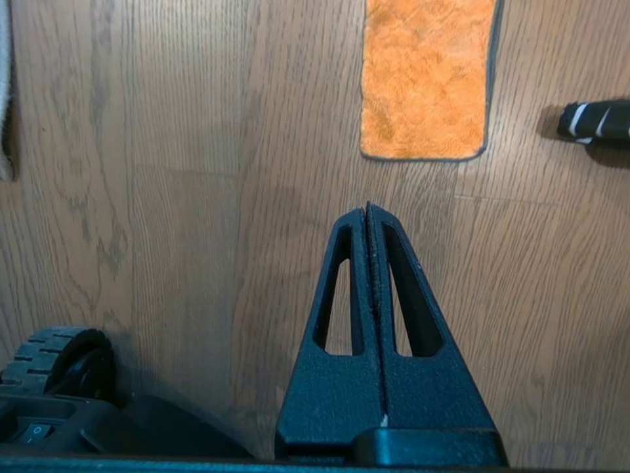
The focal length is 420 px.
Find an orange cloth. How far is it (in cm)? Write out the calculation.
Position in the image: (427, 35)
Edge pixels: (362, 75), (486, 81)
Apparent size = sqrt((486 - 362)^2 + (81 - 75)^2) = 124 px
True size: about 13.5 cm
Distance from the camera = focal length * true size / apparent size = 420 * 13.5 / 124 = 45.7 cm
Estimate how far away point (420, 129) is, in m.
0.468
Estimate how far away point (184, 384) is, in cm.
55.5
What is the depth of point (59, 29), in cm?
47.3
